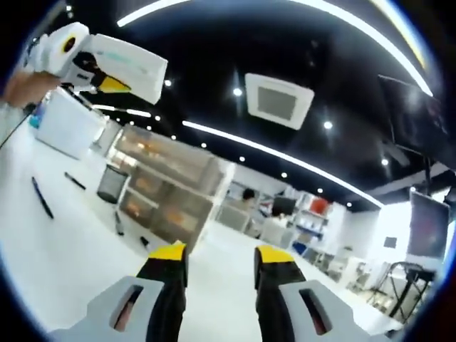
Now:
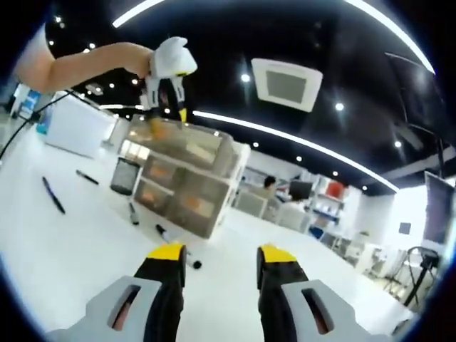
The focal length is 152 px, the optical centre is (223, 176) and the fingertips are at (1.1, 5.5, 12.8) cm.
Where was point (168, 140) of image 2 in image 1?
[156, 154]
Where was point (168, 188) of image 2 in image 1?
[153, 200]
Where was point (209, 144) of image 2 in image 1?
[196, 162]
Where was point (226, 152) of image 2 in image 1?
[212, 170]
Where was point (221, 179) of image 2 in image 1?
[205, 197]
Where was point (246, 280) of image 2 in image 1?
[231, 293]
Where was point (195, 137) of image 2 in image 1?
[182, 154]
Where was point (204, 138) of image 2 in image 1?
[191, 156]
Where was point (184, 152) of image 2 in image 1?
[170, 168]
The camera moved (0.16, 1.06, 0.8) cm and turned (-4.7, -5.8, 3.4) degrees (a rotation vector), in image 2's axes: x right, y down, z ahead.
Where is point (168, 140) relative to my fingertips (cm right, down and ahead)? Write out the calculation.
In image 1: (156, 154)
Lens distortion: small
With the camera's turn undone = (156, 154) rotated by (4.7, 5.8, -3.4) degrees = (171, 146)
Parallax in y = 146 - 140 = 6 px, too small to triangulate
Depth by eye: about 23.2 cm
Right of the camera: about -9.0 cm
Down from the camera: about -5.9 cm
From the fingertips = (right, down, depth) - fingertips = (-9.0, -5.9, 23.2) - (1.1, 5.5, 12.8) = (-10.1, -11.4, 10.4) cm
Is that point where the fingertips would close? no
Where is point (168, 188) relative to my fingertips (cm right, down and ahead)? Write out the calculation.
In image 1: (153, 200)
Lens distortion: small
With the camera's turn undone = (153, 200) rotated by (4.7, 5.8, -3.4) degrees = (173, 190)
Parallax in x = 173 - 168 = 5 px, too small to triangulate
Depth by eye: about 33.5 cm
Right of the camera: about -12.8 cm
Down from the camera: about 2.8 cm
From the fingertips = (right, down, depth) - fingertips = (-12.8, 2.8, 33.5) - (1.1, 5.5, 12.8) = (-13.9, -2.7, 20.7) cm
Is that point where the fingertips would close? no
